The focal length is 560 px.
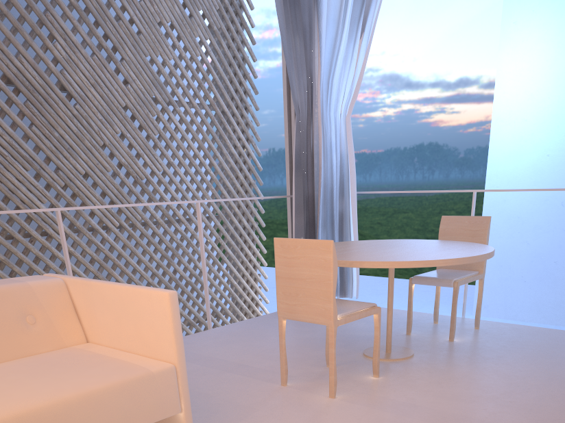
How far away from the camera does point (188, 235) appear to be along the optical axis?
6001mm

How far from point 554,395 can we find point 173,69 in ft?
12.1

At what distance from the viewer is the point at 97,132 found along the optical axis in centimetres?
396

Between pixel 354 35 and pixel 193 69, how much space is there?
2.36m

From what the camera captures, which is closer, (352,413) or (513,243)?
(352,413)

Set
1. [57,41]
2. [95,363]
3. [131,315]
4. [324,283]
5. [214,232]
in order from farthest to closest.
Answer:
[214,232], [57,41], [324,283], [131,315], [95,363]

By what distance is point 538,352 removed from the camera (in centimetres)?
183

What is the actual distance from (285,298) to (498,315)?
25.1 ft

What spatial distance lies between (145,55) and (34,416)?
368cm

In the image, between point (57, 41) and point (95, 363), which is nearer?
point (95, 363)

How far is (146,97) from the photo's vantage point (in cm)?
432

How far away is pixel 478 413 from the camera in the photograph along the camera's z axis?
4.30 ft

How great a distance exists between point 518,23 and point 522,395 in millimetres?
7784

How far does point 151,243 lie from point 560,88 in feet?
19.6

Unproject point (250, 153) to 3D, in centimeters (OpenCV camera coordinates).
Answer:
(-26, -43, 522)

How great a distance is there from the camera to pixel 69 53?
152 inches

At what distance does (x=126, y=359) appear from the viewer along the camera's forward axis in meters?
1.18

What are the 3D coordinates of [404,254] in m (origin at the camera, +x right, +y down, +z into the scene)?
(0.35, 0.12, 1.68)

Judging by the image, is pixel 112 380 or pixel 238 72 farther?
pixel 238 72

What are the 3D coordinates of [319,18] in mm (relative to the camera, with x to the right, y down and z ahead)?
(149, -697, 2675)

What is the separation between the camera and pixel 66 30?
3.86 m

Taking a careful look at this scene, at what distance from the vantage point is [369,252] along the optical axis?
5.83ft

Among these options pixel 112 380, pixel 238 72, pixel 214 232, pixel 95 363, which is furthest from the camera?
pixel 238 72
